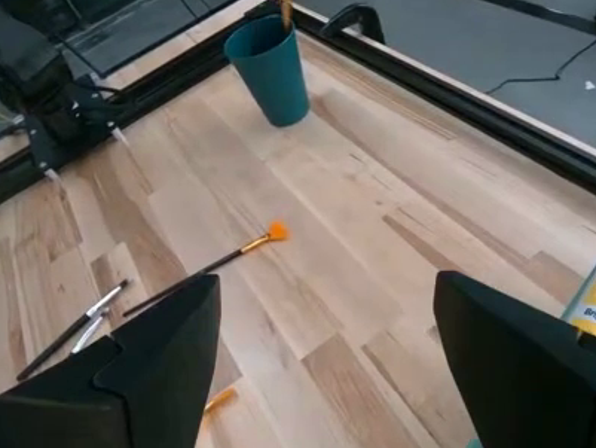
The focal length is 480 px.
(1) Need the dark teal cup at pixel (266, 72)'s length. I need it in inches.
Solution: around 4.8 inches
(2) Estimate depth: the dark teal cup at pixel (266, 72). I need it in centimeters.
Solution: Depth: 52.1 centimeters.
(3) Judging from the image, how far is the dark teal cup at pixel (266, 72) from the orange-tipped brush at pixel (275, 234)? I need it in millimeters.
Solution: About 179 millimeters apart.
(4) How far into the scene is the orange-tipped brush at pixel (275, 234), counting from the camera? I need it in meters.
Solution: Roughly 0.475 meters.
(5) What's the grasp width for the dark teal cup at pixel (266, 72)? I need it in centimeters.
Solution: Just about 6.4 centimeters.
